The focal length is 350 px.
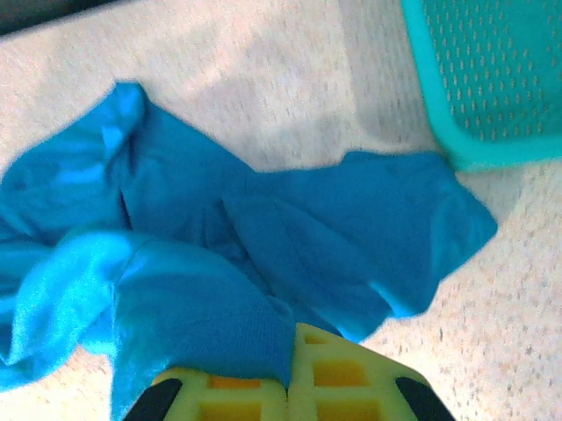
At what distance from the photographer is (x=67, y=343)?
0.905ft

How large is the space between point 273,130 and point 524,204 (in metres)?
0.229

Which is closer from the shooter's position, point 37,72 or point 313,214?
point 313,214

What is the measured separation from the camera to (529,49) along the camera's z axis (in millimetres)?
310

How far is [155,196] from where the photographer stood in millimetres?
338

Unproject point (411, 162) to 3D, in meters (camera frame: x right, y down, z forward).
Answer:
(0.109, -0.043, 0.289)

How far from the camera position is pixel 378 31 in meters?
0.353

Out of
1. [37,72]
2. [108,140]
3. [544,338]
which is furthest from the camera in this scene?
[37,72]

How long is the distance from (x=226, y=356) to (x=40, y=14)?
0.612 meters

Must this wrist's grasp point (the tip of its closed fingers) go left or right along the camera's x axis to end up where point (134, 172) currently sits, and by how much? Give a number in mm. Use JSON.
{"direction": "left", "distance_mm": 152}

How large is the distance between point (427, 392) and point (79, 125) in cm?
43.5

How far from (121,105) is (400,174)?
11.90 inches

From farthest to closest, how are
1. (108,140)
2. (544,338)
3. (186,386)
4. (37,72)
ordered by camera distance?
(37,72), (108,140), (544,338), (186,386)

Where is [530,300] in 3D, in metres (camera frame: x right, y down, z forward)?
(0.185, 0.064, 0.253)

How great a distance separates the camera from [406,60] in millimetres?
335

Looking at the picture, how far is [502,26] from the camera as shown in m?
0.322

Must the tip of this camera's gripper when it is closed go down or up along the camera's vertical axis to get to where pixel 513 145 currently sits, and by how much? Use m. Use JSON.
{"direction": "up", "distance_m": 0.073}

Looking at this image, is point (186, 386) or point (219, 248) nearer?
point (186, 386)

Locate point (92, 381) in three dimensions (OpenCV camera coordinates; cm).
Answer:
(-17.1, 15.2, 30.7)

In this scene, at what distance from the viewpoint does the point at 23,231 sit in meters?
0.347

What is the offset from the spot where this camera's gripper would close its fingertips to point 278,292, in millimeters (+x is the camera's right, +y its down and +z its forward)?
(-4, 26, 172)

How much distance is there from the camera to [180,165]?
34.8 cm

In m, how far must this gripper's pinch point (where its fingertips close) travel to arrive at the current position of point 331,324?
0.168

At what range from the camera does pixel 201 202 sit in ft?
1.072

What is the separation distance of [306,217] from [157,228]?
0.469ft

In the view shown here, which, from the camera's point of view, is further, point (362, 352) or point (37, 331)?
point (37, 331)

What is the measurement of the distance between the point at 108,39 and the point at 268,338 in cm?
49.9
